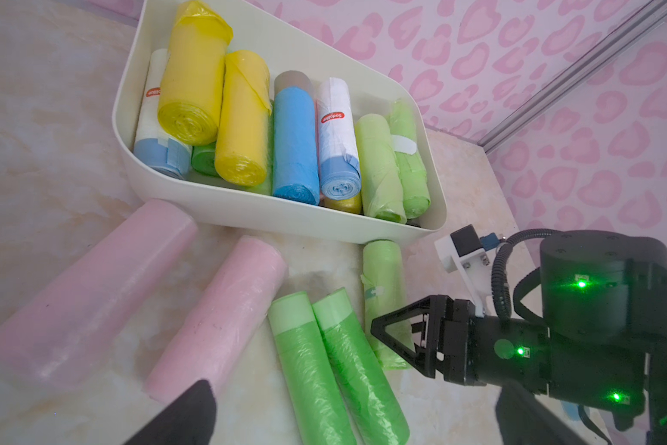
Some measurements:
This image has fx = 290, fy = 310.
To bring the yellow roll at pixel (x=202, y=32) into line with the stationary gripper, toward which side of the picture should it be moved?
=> Right.
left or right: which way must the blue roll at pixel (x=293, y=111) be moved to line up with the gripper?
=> Right.
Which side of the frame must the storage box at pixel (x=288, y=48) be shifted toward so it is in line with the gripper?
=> Right.
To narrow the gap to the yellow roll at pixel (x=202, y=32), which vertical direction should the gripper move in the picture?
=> Up.
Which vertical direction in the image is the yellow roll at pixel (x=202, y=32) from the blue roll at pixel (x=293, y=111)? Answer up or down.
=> Up.
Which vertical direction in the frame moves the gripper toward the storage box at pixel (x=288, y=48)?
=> Up.
